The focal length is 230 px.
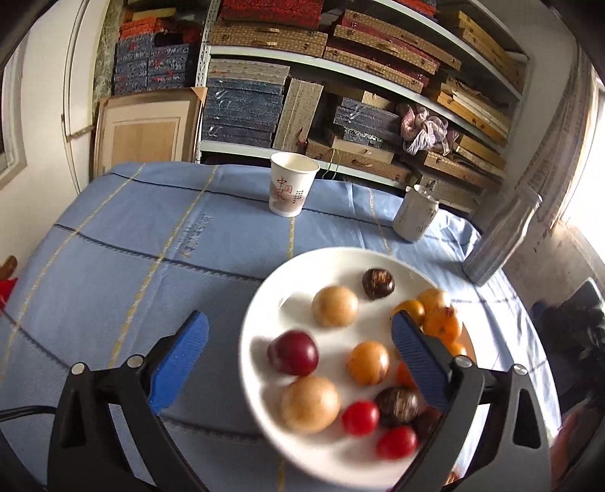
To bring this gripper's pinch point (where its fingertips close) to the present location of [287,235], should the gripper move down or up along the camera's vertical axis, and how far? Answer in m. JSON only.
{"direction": "up", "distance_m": 0.055}

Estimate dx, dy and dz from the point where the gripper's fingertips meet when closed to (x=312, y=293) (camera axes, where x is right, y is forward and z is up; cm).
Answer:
(1.5, 11.1, -1.1)

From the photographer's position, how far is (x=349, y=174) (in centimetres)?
119.0

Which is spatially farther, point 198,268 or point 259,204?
point 259,204

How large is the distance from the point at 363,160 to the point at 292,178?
98.3cm

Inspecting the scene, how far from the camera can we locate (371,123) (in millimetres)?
1031

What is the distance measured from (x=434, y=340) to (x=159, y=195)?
0.395m

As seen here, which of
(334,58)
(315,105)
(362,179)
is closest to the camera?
(334,58)

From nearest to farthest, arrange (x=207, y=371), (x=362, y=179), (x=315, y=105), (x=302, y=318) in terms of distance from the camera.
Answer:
(x=207, y=371) → (x=302, y=318) → (x=315, y=105) → (x=362, y=179)

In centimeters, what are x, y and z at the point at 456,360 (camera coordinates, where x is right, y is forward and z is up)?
(5.7, 6.4, -4.0)

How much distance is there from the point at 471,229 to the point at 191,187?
2.076 ft

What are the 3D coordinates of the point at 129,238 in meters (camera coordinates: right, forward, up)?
(-0.222, 0.245, 0.014)

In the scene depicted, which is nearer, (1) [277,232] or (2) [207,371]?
(2) [207,371]

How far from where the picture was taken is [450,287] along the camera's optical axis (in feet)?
1.054

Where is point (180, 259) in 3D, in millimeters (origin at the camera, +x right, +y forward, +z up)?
(-138, 247, -12)

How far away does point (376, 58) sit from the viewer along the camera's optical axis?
2.634 feet

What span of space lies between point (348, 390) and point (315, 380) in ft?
0.164

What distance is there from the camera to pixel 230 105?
950 millimetres

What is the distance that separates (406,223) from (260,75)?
99.7 centimetres

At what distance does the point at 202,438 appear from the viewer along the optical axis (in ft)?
0.403

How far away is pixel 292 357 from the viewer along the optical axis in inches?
6.19

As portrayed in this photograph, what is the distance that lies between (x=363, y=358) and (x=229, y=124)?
3.879ft

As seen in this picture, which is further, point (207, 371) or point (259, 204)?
point (259, 204)

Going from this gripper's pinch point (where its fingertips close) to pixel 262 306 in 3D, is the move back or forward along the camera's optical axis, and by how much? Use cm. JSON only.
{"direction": "forward", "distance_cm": 6.1}

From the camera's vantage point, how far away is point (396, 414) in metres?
0.140

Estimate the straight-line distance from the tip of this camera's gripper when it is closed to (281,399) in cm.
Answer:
7.4

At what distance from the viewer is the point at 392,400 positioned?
0.493 ft
